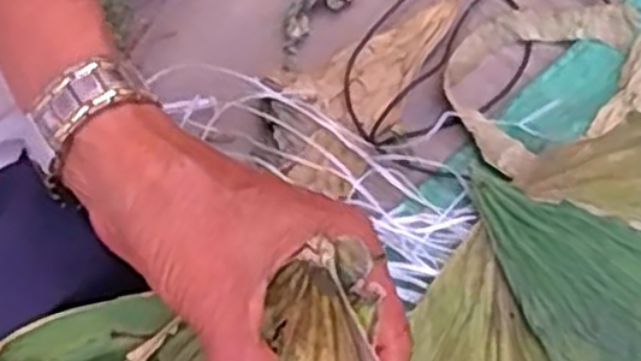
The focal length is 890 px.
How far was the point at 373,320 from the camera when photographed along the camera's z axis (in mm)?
267

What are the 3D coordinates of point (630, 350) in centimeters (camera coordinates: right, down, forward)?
(24.0, 13.2, 68.7)

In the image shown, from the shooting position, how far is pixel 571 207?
0.733 m

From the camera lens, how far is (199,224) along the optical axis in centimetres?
26.7

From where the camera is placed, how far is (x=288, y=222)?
0.906ft

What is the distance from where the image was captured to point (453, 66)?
0.809 meters

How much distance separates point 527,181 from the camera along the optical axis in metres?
0.757

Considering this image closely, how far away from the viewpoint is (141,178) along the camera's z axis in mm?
270

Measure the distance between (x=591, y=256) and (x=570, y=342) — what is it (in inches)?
2.82

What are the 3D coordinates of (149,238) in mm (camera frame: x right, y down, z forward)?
(-52, 18, 269)

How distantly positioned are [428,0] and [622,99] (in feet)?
0.651

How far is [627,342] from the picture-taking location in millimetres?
689

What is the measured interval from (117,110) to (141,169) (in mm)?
22

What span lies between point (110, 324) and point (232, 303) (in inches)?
2.41

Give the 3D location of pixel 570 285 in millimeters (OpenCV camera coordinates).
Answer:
(200, 85, 711)

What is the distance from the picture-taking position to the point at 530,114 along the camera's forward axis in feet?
2.592
